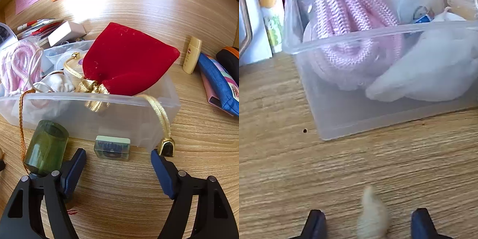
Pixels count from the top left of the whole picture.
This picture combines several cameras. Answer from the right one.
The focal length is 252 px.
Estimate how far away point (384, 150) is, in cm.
16.1
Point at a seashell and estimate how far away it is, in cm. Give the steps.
Pixel: (372, 230)
Opposite edges: (356, 225), (388, 231)
Size in pixels = √((388 − 356)² + (231 − 225)²) = 33 px
Physical size ≈ 1.7 cm
Depth = focal length × physical size / size in pixels = 252 × 1.7 / 33 = 13.0 cm
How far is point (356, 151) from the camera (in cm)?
16.1
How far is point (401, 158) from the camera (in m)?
0.156
